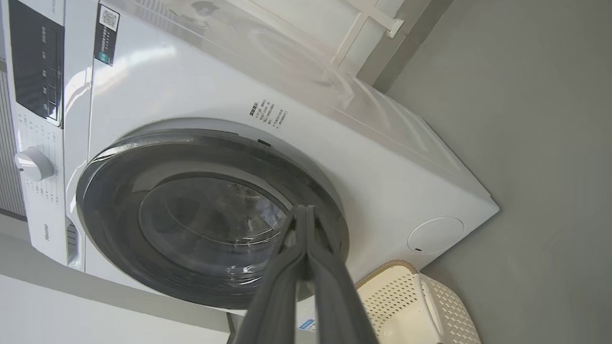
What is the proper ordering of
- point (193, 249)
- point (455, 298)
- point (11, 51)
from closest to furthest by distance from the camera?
point (11, 51), point (455, 298), point (193, 249)

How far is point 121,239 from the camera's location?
0.457 m

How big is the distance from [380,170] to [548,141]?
31.1 centimetres

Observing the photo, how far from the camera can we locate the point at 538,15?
1.844ft

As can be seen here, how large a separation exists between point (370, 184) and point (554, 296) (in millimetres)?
296

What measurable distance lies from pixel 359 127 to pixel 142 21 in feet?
0.997

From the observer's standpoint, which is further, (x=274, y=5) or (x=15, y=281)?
(x=15, y=281)

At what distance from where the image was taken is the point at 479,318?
17.09 inches

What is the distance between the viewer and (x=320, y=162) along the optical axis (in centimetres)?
39.6

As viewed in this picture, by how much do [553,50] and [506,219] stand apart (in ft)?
1.147

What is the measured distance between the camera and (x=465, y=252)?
0.509 meters

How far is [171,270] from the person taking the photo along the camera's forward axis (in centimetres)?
53.8

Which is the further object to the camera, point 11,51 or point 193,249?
point 193,249

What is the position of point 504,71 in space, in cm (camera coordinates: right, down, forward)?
(45.2, -22.8, 59.4)

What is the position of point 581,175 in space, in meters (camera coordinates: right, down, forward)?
(0.413, 0.005, 0.387)

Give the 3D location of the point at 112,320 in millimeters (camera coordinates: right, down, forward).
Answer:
(-1055, 813, 1373)

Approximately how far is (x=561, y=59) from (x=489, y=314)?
481 millimetres

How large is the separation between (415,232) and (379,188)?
0.129 meters

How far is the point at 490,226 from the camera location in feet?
1.590

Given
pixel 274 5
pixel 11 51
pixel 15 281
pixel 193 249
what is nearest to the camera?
pixel 11 51

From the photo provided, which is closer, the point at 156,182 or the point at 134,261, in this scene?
the point at 156,182

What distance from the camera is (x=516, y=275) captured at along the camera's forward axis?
415 mm

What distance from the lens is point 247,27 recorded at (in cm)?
50.6
